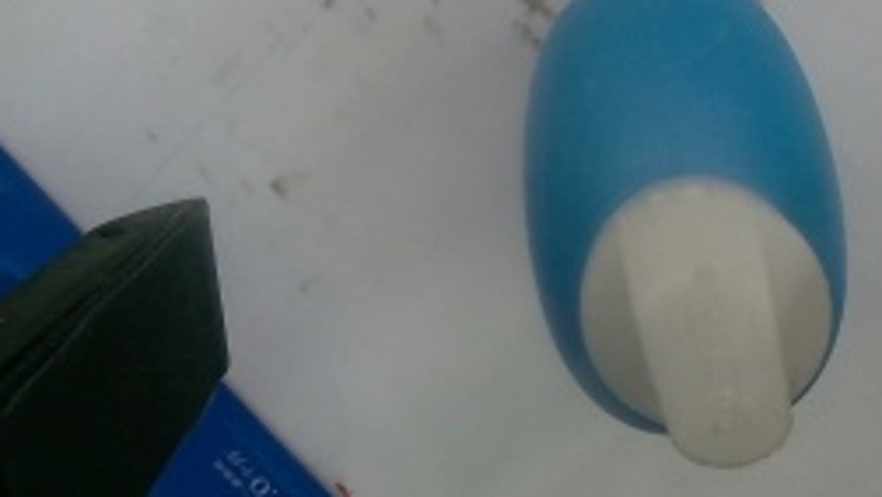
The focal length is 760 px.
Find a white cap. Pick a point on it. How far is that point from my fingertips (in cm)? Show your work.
Where the fingertips would meet: at (572, 223), depth ≈ 11.4 cm
White cap: at (705, 299), depth ≈ 9.3 cm
Forward = object depth − fingertip depth = 9.3 − 11.4 = -2.1 cm
Right of the fingertips ≈ 1.5 cm
Down from the fingertips ≈ 0.8 cm
Straight-line distance = √(forward² + right² + down²) = √((-2.1)² + 1.5² + 0.8²) = 2.7 cm
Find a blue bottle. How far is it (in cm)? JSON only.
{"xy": [680, 180], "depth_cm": 10.8}
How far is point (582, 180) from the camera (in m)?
0.119
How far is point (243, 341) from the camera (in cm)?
32.0
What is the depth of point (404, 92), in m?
0.294
